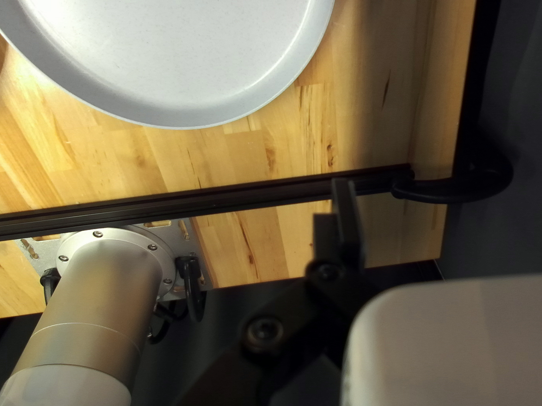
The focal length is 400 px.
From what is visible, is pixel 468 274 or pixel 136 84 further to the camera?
pixel 468 274

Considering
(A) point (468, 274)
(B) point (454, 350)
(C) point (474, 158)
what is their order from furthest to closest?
(A) point (468, 274) > (C) point (474, 158) > (B) point (454, 350)

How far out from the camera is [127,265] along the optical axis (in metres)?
0.412

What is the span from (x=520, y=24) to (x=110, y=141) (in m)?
0.412

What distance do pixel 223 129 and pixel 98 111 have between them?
0.356 feet

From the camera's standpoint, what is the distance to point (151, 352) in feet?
2.123

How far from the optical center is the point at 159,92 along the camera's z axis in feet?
1.154

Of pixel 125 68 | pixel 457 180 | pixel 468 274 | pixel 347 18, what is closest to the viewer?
pixel 347 18

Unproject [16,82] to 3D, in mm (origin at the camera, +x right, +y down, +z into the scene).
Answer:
(-210, -100, 347)

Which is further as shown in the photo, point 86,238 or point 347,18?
point 86,238

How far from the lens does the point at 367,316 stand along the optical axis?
74 mm

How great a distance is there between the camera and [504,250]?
1.520 ft

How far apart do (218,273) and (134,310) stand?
0.419 feet

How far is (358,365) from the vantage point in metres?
0.067

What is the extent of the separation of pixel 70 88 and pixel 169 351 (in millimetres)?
453

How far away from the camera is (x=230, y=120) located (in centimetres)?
35.1

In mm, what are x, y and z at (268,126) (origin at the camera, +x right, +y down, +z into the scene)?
(-1, -72, 374)

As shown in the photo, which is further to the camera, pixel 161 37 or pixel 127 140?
pixel 127 140

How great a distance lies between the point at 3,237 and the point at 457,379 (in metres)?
0.476

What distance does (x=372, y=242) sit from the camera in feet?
1.535

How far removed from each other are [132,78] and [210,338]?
451 mm

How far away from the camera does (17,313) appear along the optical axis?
52.8cm

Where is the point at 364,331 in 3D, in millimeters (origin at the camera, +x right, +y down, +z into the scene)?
(17, 23, 71)
